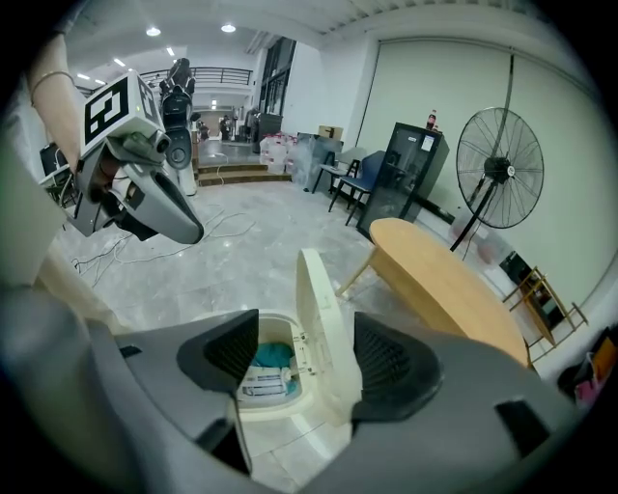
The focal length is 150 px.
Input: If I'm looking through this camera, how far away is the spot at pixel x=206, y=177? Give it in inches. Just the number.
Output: 69.5
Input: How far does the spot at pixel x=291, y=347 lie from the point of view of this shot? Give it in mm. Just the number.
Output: 472
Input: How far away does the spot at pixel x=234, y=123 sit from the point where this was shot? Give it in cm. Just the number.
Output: 532.2
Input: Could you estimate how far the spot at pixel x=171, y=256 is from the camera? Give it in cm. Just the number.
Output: 78.9
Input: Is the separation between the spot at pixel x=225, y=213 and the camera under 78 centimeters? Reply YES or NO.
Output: NO
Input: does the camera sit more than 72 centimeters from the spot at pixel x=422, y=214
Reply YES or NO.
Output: YES
